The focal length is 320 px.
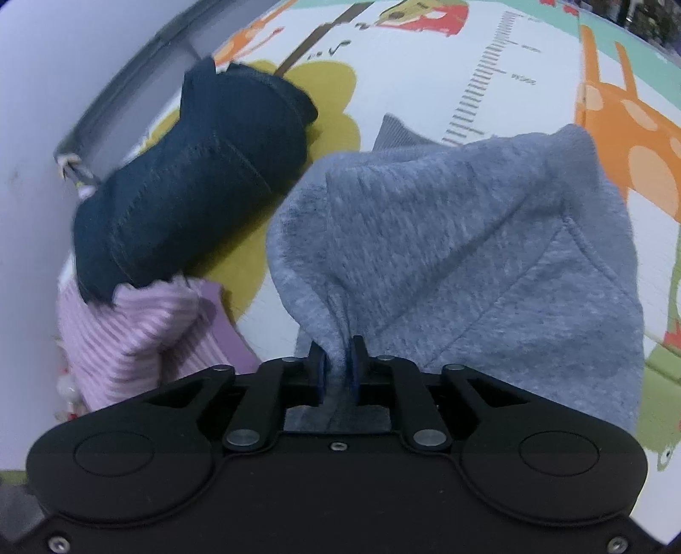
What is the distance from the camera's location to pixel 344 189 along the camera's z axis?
149 mm

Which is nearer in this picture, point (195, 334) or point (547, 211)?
point (547, 211)

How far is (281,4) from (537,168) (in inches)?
24.78

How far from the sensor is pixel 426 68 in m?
0.292

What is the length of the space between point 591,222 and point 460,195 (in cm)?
9.5

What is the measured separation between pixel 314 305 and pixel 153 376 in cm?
13.7

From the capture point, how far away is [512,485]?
0.133ft

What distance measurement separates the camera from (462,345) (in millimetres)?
151

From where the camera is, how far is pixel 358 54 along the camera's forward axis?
32.4cm

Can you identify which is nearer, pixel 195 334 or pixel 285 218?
pixel 285 218

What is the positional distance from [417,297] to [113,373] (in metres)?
0.200

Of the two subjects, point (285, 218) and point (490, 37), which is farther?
point (490, 37)

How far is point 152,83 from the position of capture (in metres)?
1.016

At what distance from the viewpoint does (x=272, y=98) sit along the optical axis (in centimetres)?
22.0

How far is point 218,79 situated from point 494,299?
0.279 m

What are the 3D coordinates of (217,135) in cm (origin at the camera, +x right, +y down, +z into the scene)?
(-9.2, -10.3, 20.7)

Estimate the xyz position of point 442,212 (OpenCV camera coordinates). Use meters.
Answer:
(0.049, -0.030, 0.148)

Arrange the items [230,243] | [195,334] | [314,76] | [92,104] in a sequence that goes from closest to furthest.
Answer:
[195,334]
[230,243]
[314,76]
[92,104]

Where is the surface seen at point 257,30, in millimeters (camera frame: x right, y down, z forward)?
(-152, -439, 433)

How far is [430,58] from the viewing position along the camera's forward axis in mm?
297

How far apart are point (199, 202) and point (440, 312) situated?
0.179 meters

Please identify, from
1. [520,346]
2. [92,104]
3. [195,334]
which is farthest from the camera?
[92,104]

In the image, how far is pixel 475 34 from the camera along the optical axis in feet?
1.006
